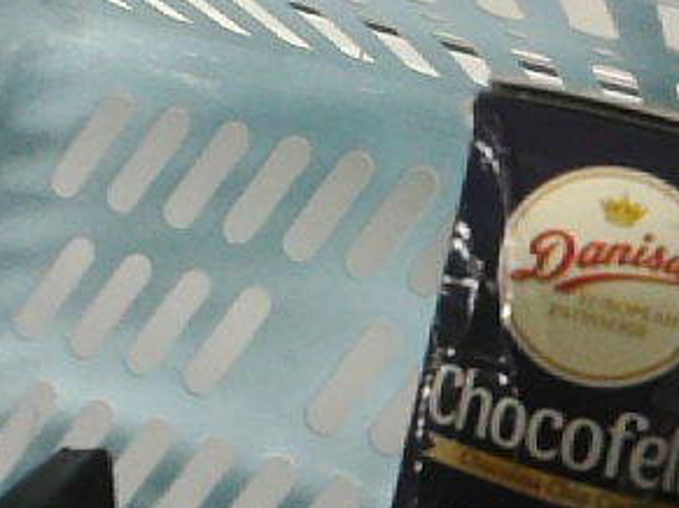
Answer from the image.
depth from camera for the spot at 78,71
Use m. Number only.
0.320
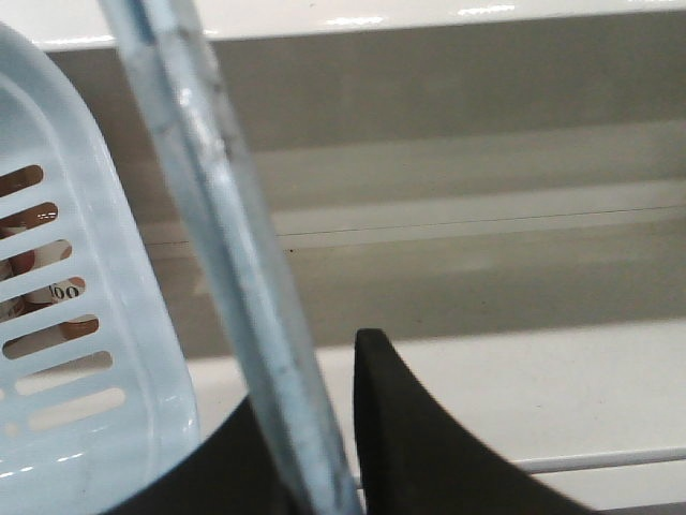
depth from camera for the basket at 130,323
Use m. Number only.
0.226
